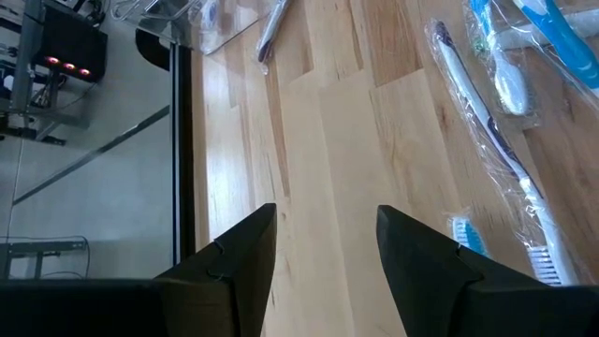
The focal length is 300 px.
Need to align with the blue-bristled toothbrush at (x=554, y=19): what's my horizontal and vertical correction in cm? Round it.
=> 13 centimetres to the right / 8 centimetres up
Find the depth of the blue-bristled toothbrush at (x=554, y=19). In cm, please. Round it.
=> approx. 17 centimetres
